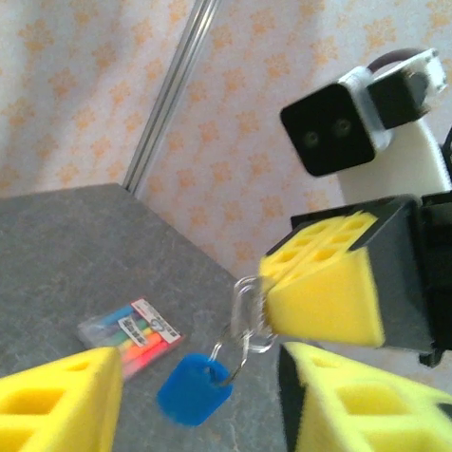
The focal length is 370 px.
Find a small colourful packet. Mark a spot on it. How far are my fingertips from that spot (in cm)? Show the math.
Where the fingertips would meet: pixel (199, 363), depth: about 9.4 cm
Small colourful packet: pixel (135, 329), depth: about 52.7 cm
Ahead = object depth - fingertip depth = 52.7 - 9.4 = 43.3 cm
Right of the fingertips: about -8.5 cm
Down from the fingertips: about 11.2 cm
Distance = sqrt(ahead^2 + right^2 + down^2) = sqrt(43.3^2 + (-8.5)^2 + 11.2^2) = 45.5 cm
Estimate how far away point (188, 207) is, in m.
0.910
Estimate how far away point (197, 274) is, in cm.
75.2
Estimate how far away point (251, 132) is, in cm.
79.6
